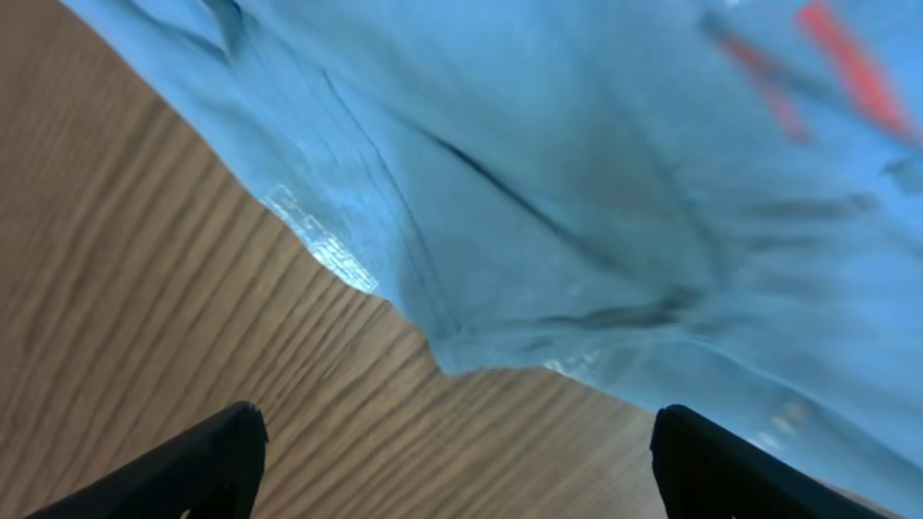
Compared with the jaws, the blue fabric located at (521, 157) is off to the right.
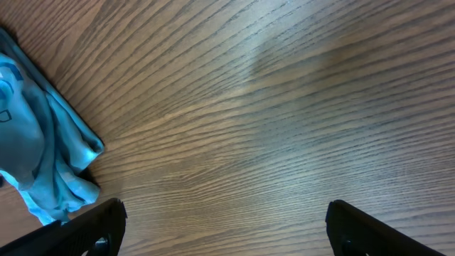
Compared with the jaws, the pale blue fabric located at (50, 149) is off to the left.
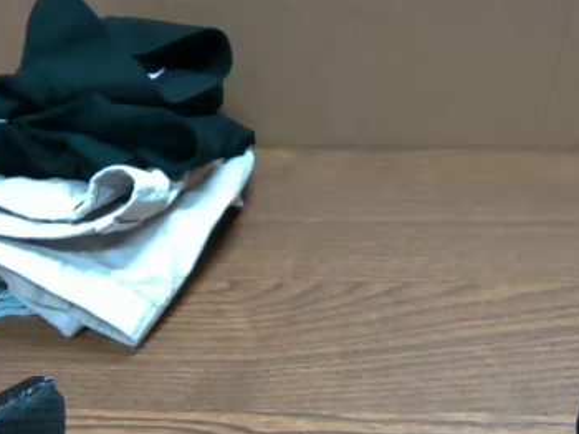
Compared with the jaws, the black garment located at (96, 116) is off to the left.
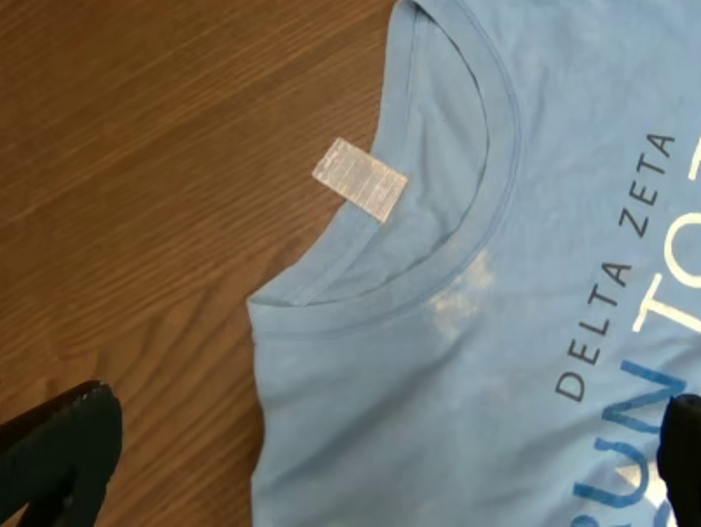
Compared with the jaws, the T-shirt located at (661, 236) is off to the right.
